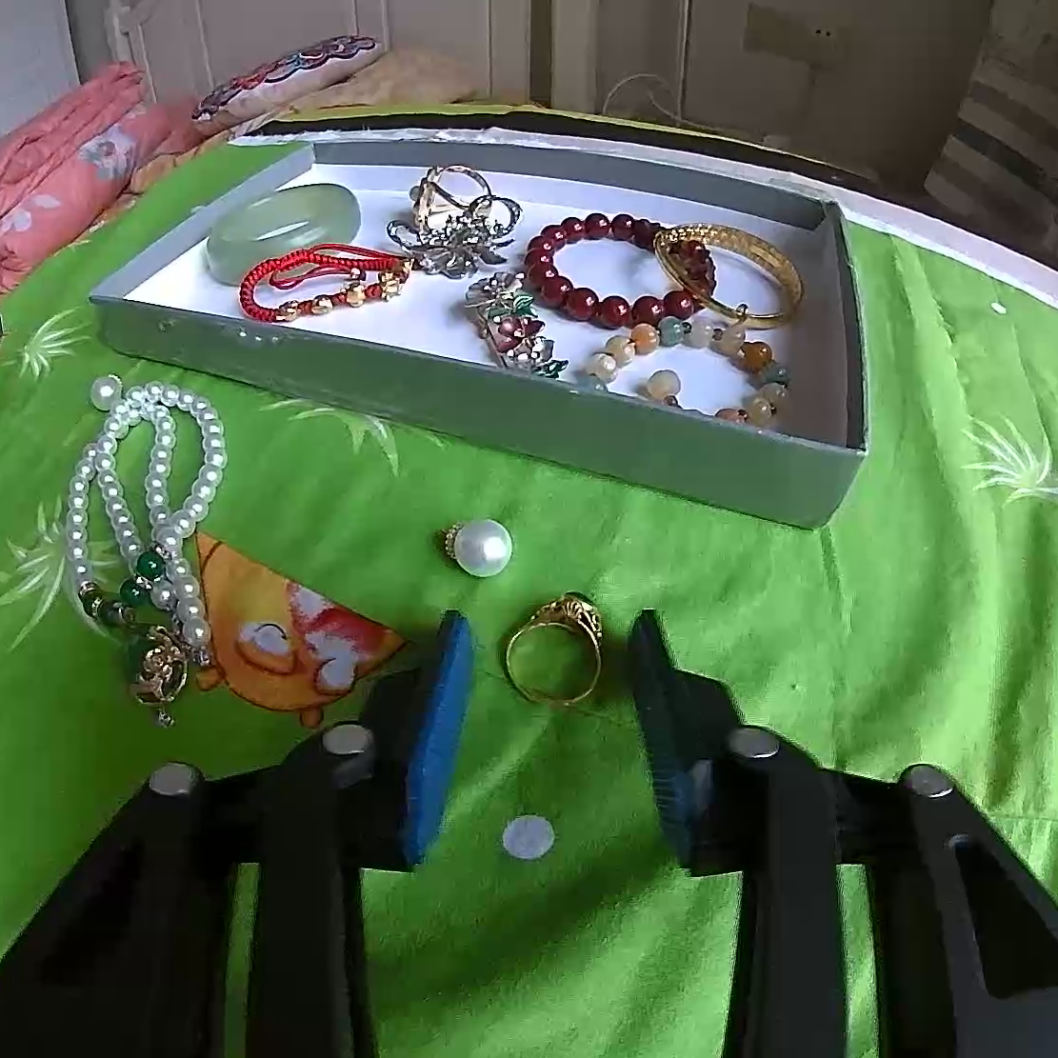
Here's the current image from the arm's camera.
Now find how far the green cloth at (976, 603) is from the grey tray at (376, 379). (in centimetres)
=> 18.2 cm
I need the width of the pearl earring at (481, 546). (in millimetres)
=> 17 mm
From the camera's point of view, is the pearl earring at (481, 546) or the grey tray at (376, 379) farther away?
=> the grey tray
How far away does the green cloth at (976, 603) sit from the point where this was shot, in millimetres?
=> 130 mm
